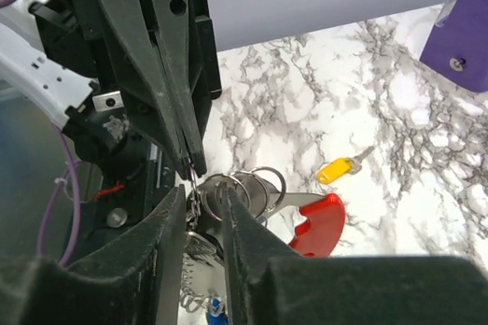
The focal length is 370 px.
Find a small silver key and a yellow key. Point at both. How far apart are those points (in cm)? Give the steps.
Small silver key: pixel (356, 161), depth ≈ 47.6 cm
Yellow key: pixel (340, 167), depth ≈ 47.5 cm
Gap in the image plane ≈ 2.4 cm
Depth gap = 47.6 - 47.5 = 0.1 cm
Total distance = √(gap in the image plane² + depth gap²) = √(2.4² + 0.1²) = 2.4 cm
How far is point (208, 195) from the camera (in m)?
0.161
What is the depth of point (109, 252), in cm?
8.3
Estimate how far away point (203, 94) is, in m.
0.222
